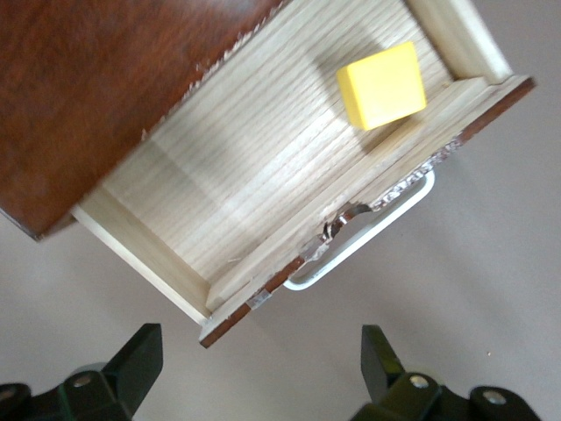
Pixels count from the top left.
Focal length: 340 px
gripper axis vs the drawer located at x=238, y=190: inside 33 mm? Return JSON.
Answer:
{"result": false}
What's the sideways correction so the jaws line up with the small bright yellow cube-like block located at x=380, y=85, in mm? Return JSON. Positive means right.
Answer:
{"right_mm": 81}
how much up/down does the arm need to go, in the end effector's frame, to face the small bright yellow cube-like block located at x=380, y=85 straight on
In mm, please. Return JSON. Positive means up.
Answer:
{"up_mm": 148}
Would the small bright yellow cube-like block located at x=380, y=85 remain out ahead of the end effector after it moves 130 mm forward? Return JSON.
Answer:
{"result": false}
